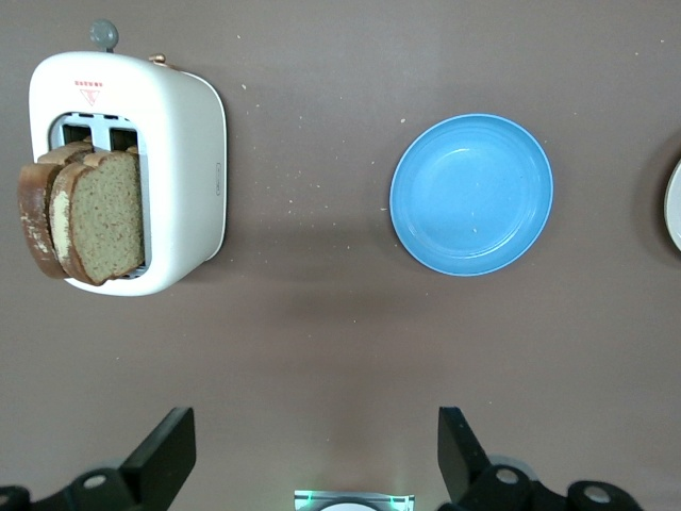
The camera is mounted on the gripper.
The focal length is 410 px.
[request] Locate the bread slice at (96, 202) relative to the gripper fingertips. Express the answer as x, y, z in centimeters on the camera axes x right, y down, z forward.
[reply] [-19.1, -10.9, 16.8]
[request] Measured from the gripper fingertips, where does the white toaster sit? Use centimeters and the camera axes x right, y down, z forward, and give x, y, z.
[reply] [-17.9, -19.8, 18.4]
